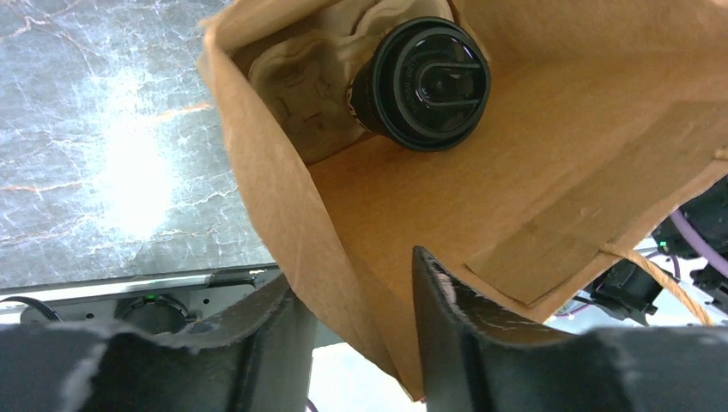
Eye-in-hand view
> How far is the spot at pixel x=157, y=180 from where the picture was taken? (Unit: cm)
34.3 centimeters
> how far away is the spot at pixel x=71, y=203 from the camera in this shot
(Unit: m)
0.322 meters
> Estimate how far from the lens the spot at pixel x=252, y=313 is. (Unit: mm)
82 millimeters
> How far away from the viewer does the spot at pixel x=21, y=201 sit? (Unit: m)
0.307 meters
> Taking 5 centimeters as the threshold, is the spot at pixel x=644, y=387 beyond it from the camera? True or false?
False
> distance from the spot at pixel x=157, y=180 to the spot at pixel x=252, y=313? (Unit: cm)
31.6 centimeters
